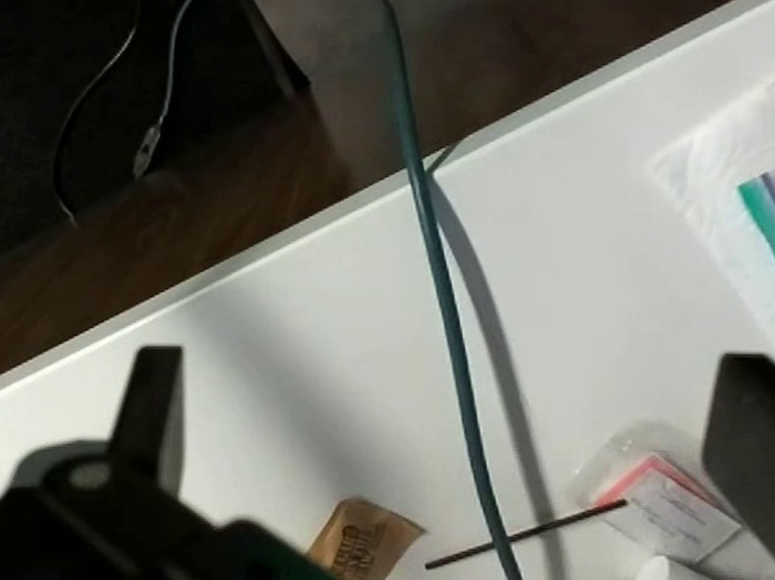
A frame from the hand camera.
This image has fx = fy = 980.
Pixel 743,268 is 0.0 cm above the table.
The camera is 48.8 cm above the table.
